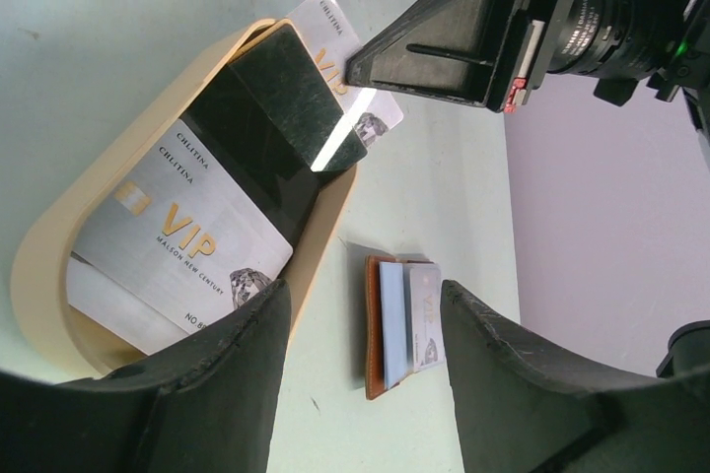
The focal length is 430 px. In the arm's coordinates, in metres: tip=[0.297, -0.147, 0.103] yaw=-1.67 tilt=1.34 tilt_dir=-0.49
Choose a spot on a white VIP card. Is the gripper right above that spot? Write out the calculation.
White VIP card: pixel (179, 236)
Going straight down, the gripper lands at: (224, 299)
Gap right in the picture ≈ -0.025 m
Gap up in the picture ≈ 0.023 m
Picture right, in the arm's axes = (cos(yaw), sin(yaw)) = (cos(-1.67), sin(-1.67)) = (-0.099, -0.995)
Picture up, in the arm's axes = (-sin(yaw), cos(yaw)) = (0.995, -0.099)
Move = gap right · picture right + gap up · picture up = -0.025 · (-0.099, -0.995) + 0.023 · (0.995, -0.099) = (0.025, 0.023) m
New position = tip + move = (0.297, -0.147) + (0.025, 0.023) = (0.322, -0.124) m
Distance to move = √(0.025² + 0.023²) = 0.034 m
Lined up (within 0.02 m)? 0.034 ≥ 0.02, so no
